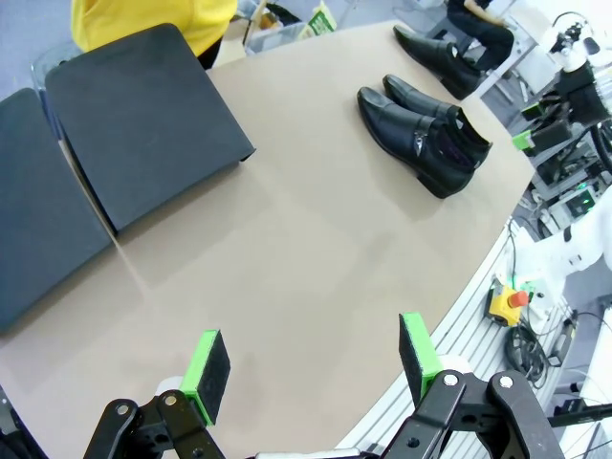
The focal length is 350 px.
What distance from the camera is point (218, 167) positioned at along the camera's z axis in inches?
17.11

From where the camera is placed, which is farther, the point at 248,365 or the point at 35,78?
the point at 35,78

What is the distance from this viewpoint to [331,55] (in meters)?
0.69

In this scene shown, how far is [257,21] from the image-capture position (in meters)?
1.61

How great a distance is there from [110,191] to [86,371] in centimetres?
22.3

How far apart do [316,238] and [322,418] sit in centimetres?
25.9

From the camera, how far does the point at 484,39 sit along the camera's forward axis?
1921mm

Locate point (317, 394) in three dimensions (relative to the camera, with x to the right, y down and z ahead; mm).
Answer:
(14, 215, 433)

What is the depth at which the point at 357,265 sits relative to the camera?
20.70 inches

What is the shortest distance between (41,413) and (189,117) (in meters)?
0.43

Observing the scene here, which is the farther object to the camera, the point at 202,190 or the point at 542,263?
the point at 542,263

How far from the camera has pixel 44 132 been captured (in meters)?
0.32

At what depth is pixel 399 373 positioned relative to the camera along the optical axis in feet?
1.59

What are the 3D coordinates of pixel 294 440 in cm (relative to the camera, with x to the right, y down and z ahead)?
(-1.7, 26.8, 39.9)

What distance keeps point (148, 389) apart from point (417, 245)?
1.551ft

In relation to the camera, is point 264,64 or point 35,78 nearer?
point 264,64

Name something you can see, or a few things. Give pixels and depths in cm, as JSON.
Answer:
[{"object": "yellow emergency-stop box", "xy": [506, 302], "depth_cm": 71.5}, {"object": "stand", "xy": [143, 123], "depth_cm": 39.3}]

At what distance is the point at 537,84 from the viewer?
263.5cm
